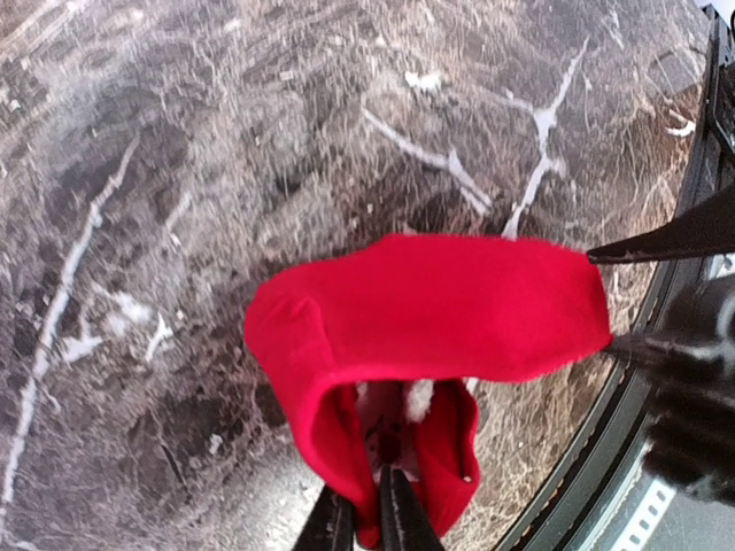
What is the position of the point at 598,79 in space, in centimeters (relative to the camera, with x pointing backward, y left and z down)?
(-19.8, -15.4, -12.6)

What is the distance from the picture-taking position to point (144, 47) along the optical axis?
142 mm

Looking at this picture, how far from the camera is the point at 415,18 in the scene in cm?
17.2

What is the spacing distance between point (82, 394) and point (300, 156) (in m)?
0.130

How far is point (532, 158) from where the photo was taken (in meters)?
0.177

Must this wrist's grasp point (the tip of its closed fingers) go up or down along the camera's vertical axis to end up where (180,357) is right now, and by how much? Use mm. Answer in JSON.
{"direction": "up", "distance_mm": 22}

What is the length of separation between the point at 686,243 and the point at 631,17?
281 millimetres

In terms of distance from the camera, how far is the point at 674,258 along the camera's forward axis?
0.092 metres

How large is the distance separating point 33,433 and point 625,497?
30.3cm

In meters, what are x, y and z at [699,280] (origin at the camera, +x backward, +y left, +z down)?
(-0.202, -0.237, 0.002)

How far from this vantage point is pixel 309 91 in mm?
156

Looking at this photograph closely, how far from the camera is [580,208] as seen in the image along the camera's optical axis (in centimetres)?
18.1

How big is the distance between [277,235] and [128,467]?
111 mm

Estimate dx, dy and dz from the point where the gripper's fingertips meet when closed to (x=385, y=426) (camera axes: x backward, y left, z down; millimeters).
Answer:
(-34, -7, -2)

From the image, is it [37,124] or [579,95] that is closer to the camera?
[37,124]

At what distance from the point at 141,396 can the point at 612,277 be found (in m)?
0.229

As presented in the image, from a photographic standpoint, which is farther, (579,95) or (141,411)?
(579,95)

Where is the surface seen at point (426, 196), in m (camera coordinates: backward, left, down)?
(-0.162, -0.029, -0.034)

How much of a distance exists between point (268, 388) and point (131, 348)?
0.181 feet

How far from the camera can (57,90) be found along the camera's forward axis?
131 millimetres

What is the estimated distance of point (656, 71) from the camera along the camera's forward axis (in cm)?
21.9

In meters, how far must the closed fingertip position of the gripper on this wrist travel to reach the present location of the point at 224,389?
0.071

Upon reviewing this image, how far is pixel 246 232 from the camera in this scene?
14.5 cm

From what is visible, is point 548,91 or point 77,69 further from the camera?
point 548,91

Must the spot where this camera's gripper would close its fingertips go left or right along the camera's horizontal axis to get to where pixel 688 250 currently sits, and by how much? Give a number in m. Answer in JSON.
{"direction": "right", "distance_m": 0.093}
